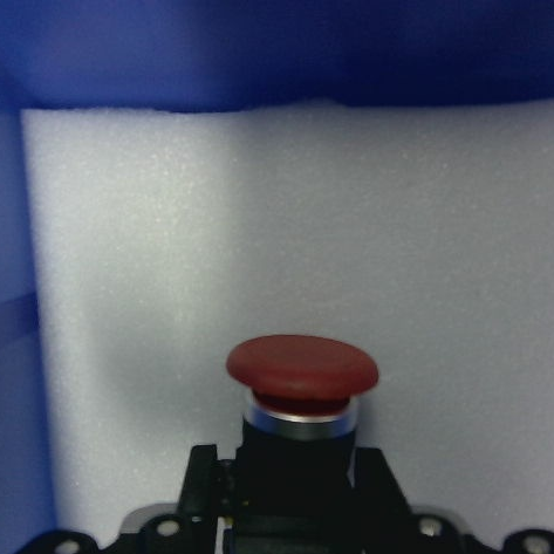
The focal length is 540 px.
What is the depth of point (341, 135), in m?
0.155
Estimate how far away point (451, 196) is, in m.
0.156
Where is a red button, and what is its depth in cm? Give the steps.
Position in the image: (288, 369)
Edge pixels: (230, 373), (377, 373)
Apparent size = 377 - 230 = 147 px
True size ≈ 3.8 cm
Depth = focal length * true size / apparent size = 540 * 3.8 / 147 = 14.0 cm
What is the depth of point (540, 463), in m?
0.166
